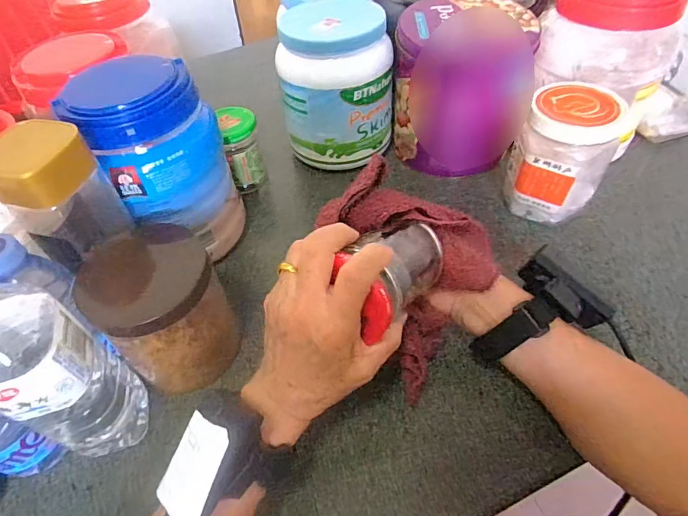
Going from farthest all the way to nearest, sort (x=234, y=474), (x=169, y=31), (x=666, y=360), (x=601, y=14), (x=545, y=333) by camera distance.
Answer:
(x=169, y=31), (x=601, y=14), (x=666, y=360), (x=545, y=333), (x=234, y=474)

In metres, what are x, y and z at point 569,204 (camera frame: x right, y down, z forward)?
(0.239, -0.058, 0.470)

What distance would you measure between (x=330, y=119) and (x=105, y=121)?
240 millimetres

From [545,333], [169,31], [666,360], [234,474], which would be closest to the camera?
[234,474]

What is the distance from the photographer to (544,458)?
1.127ft

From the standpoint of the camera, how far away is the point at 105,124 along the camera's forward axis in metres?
0.358

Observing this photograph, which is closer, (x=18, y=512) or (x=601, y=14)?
(x=18, y=512)

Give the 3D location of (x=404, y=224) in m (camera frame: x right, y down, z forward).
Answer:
(0.044, -0.025, 0.320)

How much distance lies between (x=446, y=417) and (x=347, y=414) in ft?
0.267

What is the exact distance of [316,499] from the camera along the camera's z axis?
1.082ft

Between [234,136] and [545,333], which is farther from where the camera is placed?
[234,136]

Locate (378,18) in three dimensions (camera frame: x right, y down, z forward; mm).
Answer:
(37, -263, 470)

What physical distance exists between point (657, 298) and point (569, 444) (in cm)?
18.5

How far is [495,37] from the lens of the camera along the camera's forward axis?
460mm

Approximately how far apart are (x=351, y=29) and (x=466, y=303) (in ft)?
1.045

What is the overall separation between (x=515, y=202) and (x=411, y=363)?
0.256 metres

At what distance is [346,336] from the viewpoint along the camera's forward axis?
0.867 ft

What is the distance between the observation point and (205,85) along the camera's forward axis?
954 millimetres

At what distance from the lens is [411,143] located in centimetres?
54.5

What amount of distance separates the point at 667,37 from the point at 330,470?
52.0 centimetres

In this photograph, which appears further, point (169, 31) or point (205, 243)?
point (169, 31)

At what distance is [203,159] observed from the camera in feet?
1.355

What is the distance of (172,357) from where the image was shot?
0.344 m
